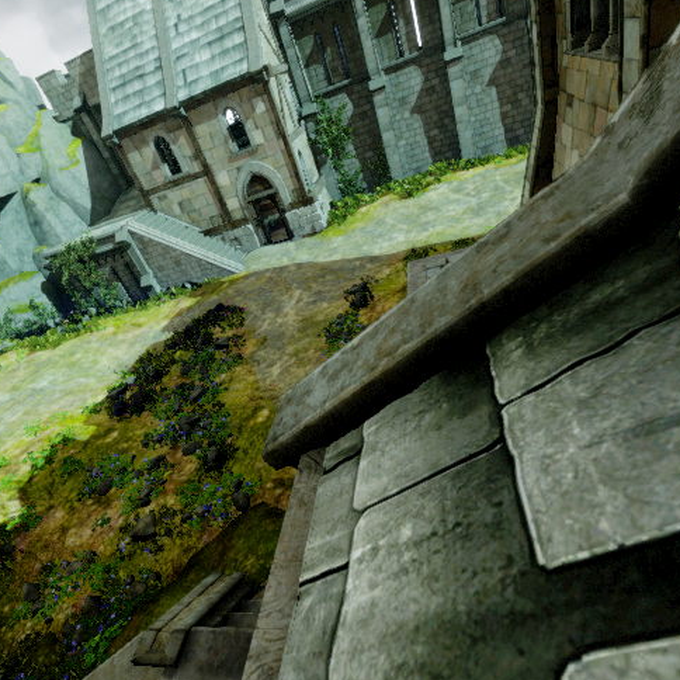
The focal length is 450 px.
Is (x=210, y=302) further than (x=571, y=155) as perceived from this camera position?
Yes

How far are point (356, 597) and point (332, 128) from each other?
26.2 metres

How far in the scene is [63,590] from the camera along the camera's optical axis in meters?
8.56

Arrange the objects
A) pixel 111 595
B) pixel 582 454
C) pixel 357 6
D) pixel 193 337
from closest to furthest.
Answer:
1. pixel 582 454
2. pixel 111 595
3. pixel 193 337
4. pixel 357 6

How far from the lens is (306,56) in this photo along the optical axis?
23.5 metres

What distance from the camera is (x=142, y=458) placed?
11716 mm

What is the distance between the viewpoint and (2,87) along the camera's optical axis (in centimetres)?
2468

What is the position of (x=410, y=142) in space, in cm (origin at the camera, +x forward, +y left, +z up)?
(2480, -370, 1047)

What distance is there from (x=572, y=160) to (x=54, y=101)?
96.4 feet

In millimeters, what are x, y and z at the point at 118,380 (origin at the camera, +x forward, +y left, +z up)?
(16030, 8164, -1494)

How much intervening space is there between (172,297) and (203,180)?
6.14m

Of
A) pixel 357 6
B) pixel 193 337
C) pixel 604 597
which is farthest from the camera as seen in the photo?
pixel 357 6

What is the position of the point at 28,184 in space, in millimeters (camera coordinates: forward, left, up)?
(24363, 17256, 8538)

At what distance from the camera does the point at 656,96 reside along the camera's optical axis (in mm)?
1774

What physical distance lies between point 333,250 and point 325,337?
299 inches

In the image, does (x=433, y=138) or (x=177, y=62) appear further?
(x=433, y=138)

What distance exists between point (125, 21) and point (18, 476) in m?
21.7

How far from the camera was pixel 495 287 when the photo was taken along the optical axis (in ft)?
6.33

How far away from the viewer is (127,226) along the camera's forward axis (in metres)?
21.9

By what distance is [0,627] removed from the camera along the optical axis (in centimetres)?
840

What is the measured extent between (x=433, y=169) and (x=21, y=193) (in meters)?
22.4

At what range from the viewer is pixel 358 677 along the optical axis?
1366 millimetres

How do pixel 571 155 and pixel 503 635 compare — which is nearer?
pixel 503 635
